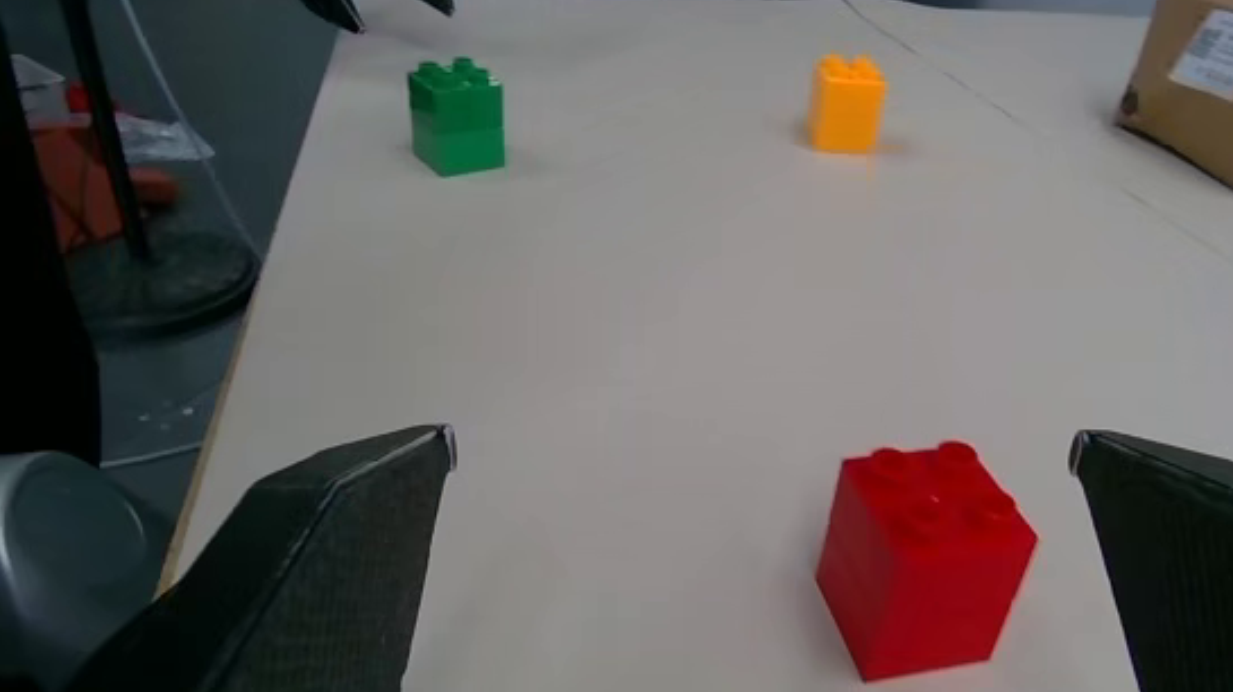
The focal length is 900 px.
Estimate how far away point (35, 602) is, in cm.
32.3
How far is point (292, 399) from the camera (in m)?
0.253
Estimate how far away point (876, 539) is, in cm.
17.7
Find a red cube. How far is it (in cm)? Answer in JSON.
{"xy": [924, 557], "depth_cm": 17.0}
